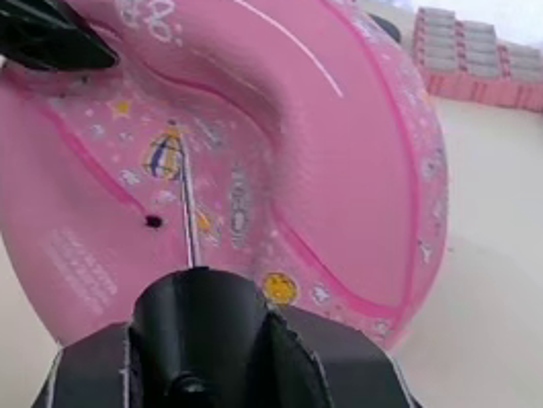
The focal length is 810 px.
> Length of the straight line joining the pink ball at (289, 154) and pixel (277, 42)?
3.5 centimetres
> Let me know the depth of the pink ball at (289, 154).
24.6 centimetres
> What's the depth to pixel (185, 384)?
8.2 centimetres
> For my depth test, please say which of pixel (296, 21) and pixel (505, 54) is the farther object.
pixel (505, 54)
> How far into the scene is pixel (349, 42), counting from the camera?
25.1 centimetres
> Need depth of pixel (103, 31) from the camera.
28.3 centimetres
